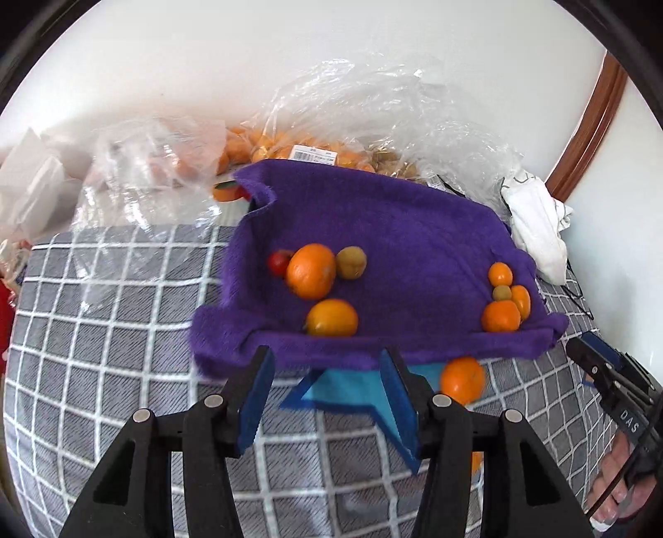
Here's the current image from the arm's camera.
Can you estimate how far the surface at (337,308) is from the surface at (431,269)? Give it in cm. A rough figure will do.

14

What's the depth of the surface at (147,135) in this frame? Give it in cm. A rough figure will do.

19

Checking: how far is the surface at (472,97) from my camera right now? Give it in cm. A rough figure will do.

30

Which is farther out, the surface at (323,269) or the surface at (431,269)?

surface at (431,269)

Is it the surface at (147,389) or the surface at (446,177) that's closer to the camera?

surface at (147,389)

What distance is there between the surface at (147,389) and the surface at (446,177)? Give it in cm. A rough figure will do.

42

Give the 3D distance separating the surface at (147,135) and the surface at (323,269). Give it in cm. A rough figure will do.

25

What's the distance from my viewpoint to the surface at (337,308)? Give it in cm. A rough figure will do.

17

